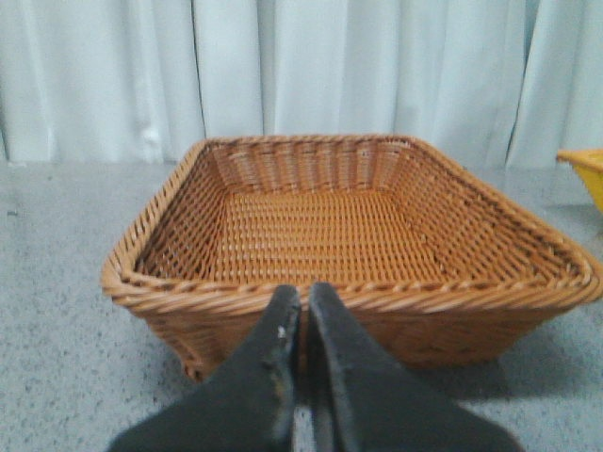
- Whether the yellow basket at column 587, row 162 is to the gripper's right. Reply YES or NO.
- YES
- How far away along the pointing direction is the brown basket at column 448, row 272 from the gripper fingertips?
- 196 mm
- Determine the axial distance between the fingertips and the yellow basket at column 587, row 162.
- 324 mm
- Find the left/right offset of the brown basket at column 448, row 272 relative to the tips of the gripper.
- 107 mm to the right
